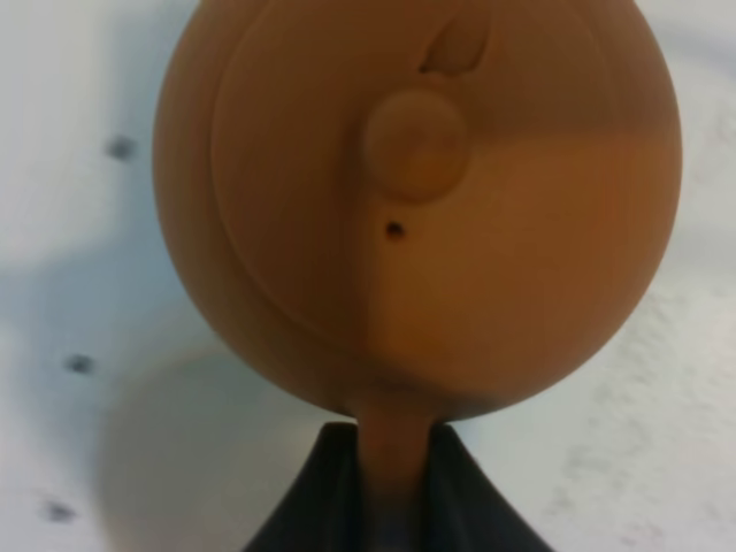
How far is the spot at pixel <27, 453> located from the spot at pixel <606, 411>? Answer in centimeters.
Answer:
21.4 centimetres.
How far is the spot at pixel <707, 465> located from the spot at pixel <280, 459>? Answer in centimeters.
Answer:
13.8 centimetres.
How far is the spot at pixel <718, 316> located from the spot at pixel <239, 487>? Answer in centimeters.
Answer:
16.7 centimetres.
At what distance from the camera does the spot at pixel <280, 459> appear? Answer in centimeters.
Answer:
24.5 centimetres.
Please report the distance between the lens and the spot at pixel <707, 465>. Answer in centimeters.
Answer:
21.8 centimetres.
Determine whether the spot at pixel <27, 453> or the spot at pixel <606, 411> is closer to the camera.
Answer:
The spot at pixel <606, 411>.
